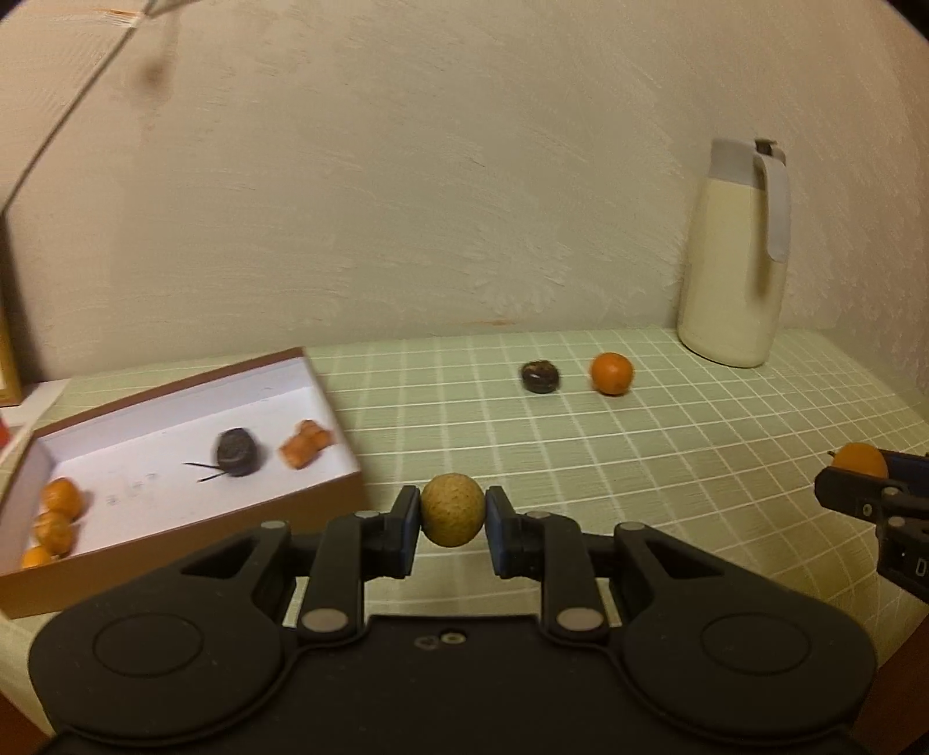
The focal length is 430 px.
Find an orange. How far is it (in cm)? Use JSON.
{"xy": [611, 370], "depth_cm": 38.8}
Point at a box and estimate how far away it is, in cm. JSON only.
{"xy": [150, 512], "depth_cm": 27.1}
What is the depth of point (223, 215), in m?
0.440
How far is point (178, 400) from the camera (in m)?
0.367
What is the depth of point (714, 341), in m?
0.447
